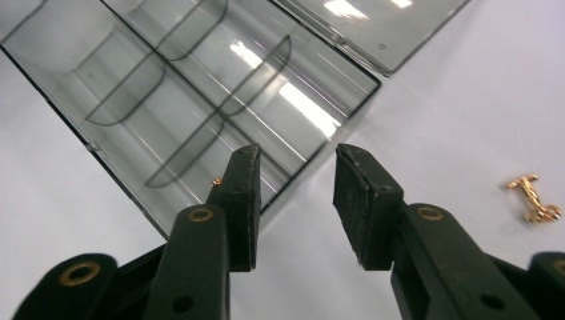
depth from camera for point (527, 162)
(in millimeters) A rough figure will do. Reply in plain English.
Approximately 160 mm.
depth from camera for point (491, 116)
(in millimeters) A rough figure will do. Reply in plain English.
Approximately 167 mm.
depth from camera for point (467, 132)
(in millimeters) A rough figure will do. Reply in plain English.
Approximately 167 mm.
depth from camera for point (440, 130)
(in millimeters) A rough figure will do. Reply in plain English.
Approximately 169 mm.
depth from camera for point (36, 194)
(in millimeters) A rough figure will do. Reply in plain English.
Approximately 200 mm.
